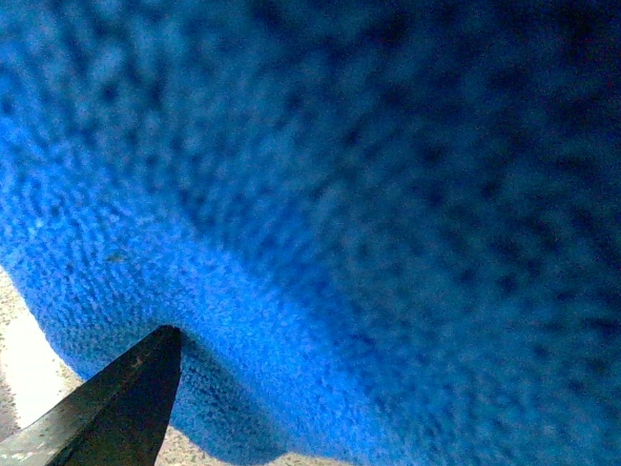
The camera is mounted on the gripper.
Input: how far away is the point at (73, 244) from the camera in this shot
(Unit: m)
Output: 0.075
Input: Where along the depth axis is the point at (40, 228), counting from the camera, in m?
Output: 0.072
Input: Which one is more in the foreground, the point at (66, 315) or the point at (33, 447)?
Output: point at (33, 447)
